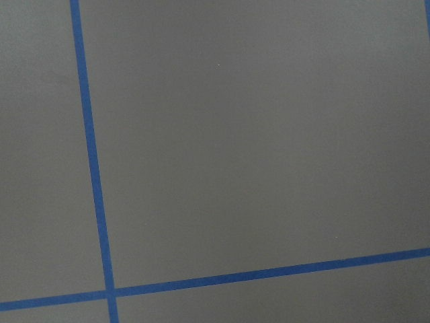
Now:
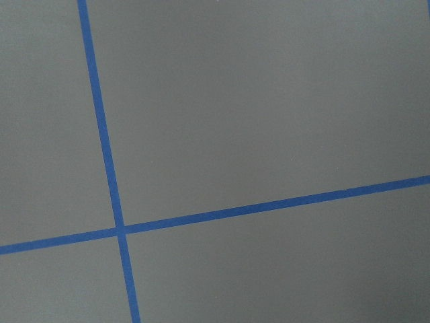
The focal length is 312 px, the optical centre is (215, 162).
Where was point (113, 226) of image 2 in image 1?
[103, 288]
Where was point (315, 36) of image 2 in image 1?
[317, 101]
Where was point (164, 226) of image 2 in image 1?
[155, 290]
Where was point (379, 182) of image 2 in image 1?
[379, 253]
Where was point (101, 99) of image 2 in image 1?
[97, 158]
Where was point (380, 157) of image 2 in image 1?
[381, 227]
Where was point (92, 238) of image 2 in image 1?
[81, 300]
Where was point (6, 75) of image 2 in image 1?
[2, 131]
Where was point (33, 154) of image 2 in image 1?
[26, 212]
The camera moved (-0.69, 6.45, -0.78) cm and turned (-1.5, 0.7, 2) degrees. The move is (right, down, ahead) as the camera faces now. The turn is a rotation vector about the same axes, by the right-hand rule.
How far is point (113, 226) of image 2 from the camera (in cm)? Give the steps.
Same point in image 1: (103, 288)
Lens distortion: small
Corrected for the turn = (103, 288) rotated by (1.5, -0.7, -2) degrees = (104, 283)
Shift in y = 283 - 226 = 57 px
Pixels from centre = 283 - 162 = 121 px
Depth = (focal length × move down - pixels from centre × move ahead) / shift = (312 × 6.45 - 121 × (-0.78)) / 57 = (2012.4 - (-94.38)) / 57 = 2106.78 / 57 = 37.0 cm
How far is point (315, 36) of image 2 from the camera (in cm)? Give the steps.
Same point in image 1: (317, 101)
Lens distortion: small
Corrected for the turn = (317, 101) rotated by (1.5, -0.7, -2) degrees = (311, 89)
Shift in y = 89 - 36 = 53 px
Pixels from centre = 89 - 162 = -73 px
Depth = (focal length × move down - pixels from centre × move ahead) / shift = (312 × 6.45 - (-73) × (-0.78)) / 53 = (2012.4 - 56.94) / 53 = 1955.46 / 53 = 36.9 cm
